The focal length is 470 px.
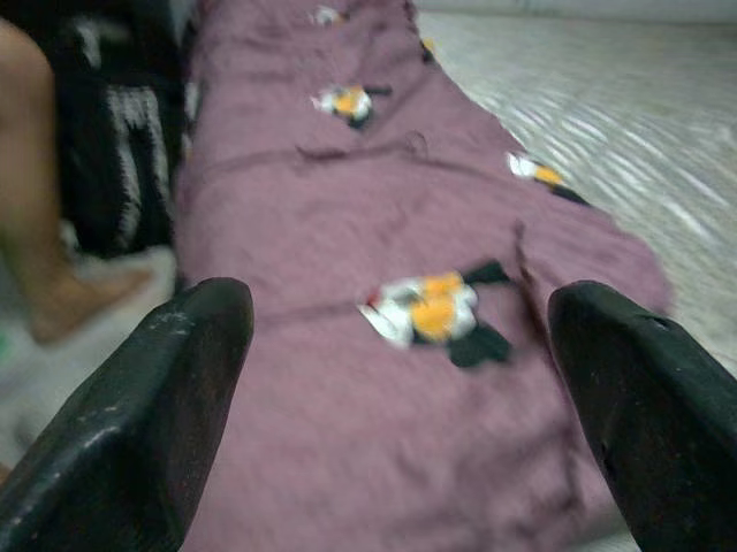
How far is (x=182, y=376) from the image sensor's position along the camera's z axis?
0.220ft

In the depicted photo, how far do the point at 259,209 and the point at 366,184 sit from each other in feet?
0.418

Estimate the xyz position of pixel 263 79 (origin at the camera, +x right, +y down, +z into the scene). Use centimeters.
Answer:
(-17.9, -32.1, 76.3)

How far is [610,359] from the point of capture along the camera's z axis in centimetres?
7.8

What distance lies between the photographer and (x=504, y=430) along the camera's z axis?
11.51 inches

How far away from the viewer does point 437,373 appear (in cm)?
34.0

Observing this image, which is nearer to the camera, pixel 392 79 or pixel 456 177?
pixel 456 177

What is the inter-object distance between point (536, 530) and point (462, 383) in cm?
10.1

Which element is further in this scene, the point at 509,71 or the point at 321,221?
the point at 509,71

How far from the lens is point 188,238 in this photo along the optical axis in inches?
20.17

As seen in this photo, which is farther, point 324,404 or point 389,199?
point 389,199

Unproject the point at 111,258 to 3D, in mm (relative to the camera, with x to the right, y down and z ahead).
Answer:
(-574, -39, 1023)

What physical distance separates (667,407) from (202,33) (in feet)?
3.684

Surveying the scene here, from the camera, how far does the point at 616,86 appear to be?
0.965m

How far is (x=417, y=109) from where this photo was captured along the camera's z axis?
714 mm

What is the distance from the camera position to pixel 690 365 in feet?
0.212

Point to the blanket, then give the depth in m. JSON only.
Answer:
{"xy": [344, 229], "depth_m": 0.469}

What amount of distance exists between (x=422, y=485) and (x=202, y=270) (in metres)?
0.290
